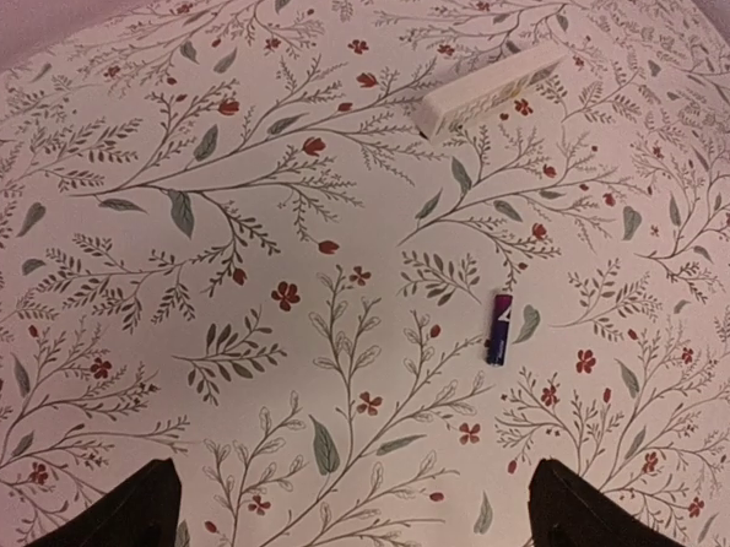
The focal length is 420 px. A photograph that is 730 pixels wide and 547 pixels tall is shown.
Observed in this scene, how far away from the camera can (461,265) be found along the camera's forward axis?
0.851 ft

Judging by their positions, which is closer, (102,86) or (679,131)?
(102,86)

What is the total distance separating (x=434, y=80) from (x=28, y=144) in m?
0.343

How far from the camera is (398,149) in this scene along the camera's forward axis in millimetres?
281

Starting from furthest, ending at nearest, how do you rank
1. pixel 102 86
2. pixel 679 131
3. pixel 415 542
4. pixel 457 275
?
pixel 679 131 → pixel 102 86 → pixel 457 275 → pixel 415 542

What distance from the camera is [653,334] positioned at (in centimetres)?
25.8

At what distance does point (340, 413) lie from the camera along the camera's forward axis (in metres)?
0.227

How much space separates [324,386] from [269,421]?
37mm

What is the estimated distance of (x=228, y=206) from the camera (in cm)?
25.8

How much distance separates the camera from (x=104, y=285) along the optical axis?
9.28 inches

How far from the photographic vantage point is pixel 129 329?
0.229 metres

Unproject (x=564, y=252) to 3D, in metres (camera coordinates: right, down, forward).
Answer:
(0.139, -0.015, 0.269)

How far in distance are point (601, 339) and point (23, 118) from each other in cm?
50.0

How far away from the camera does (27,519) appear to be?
0.599 feet

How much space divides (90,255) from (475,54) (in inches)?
13.36

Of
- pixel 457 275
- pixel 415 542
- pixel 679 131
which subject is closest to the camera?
pixel 415 542

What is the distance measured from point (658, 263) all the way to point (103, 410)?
0.406 m

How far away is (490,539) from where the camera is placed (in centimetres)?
21.0

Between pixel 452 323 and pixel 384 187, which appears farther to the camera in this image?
pixel 384 187

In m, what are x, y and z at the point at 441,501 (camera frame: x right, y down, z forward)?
(0.045, 0.132, 0.216)

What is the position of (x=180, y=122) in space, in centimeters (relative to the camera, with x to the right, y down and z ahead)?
(-13.5, -11.2, 27.5)

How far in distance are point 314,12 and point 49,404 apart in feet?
1.213

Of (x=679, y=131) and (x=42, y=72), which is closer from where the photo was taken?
(x=42, y=72)
